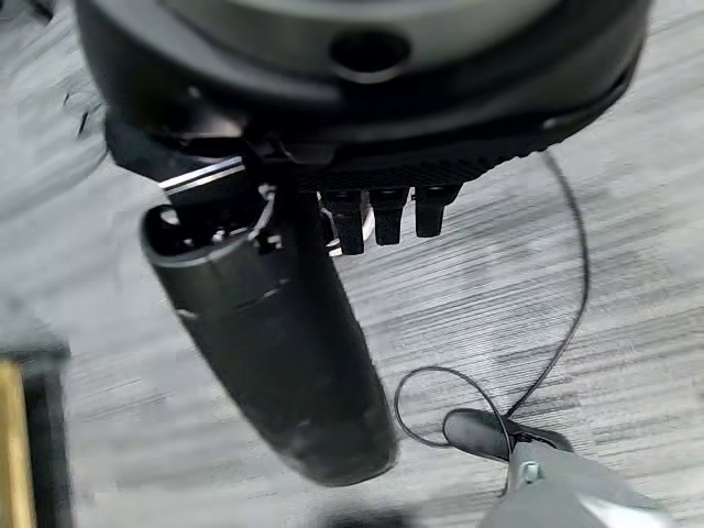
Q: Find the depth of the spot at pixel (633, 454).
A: approximately 49.6 cm
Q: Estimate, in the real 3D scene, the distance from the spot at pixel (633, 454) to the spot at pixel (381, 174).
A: approximately 66.6 cm
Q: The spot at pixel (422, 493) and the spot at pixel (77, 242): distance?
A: approximately 98.6 cm
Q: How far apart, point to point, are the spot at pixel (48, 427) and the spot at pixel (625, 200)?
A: approximately 128.9 cm
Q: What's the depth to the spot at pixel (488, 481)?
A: approximately 53.6 cm
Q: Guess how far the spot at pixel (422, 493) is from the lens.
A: approximately 56.0 cm
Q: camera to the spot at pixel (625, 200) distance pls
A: approximately 54.2 cm
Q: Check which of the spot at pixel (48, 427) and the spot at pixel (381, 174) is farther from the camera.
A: the spot at pixel (48, 427)
